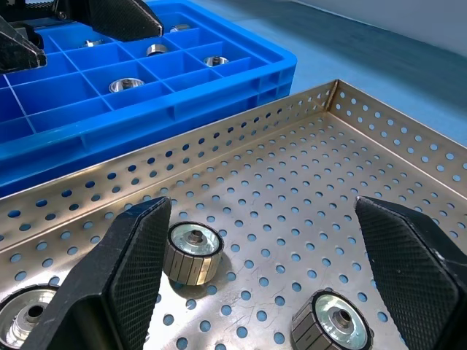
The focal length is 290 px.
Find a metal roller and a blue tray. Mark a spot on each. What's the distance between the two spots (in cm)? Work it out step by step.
Metal roller: pixel (195, 246), depth ≈ 16.6 cm
Blue tray: pixel (57, 144), depth ≈ 18.2 cm
Gap across the image ≈ 11.0 cm
Depth gap = 18.2 - 16.6 = 1.6 cm
Straight-line distance = √(gap across the image² + depth gap²) = √(11.0² + 1.6²) = 11.1 cm
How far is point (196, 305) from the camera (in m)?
0.167
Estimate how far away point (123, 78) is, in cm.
29.2
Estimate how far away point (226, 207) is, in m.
0.220
